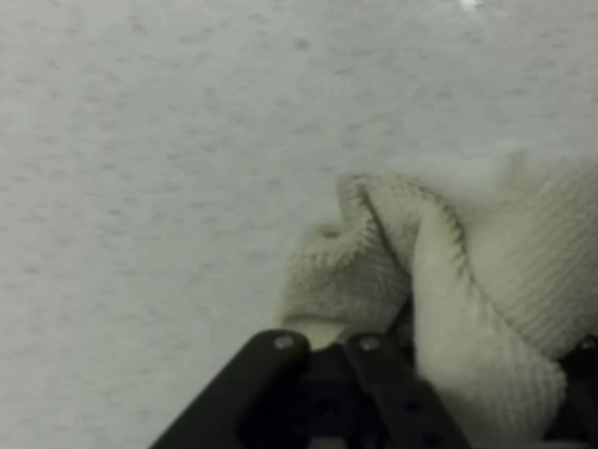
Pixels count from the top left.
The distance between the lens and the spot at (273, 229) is 0.175 metres.
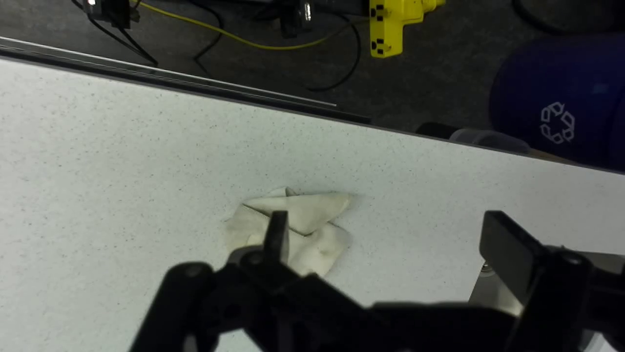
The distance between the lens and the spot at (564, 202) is 0.593 metres.
